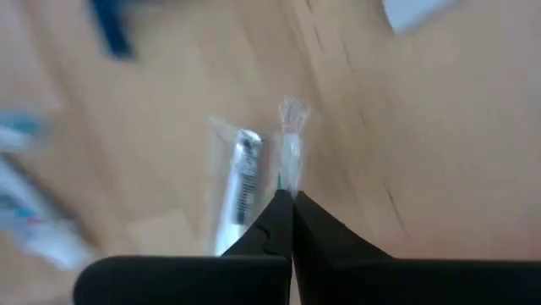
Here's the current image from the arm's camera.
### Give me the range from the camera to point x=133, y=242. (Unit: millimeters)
163

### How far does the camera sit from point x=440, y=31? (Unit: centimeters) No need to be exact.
10

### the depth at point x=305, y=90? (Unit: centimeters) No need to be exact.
12

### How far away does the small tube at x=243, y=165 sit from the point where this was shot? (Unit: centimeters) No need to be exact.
13

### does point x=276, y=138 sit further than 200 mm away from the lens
No.

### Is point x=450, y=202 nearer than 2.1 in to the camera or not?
No.

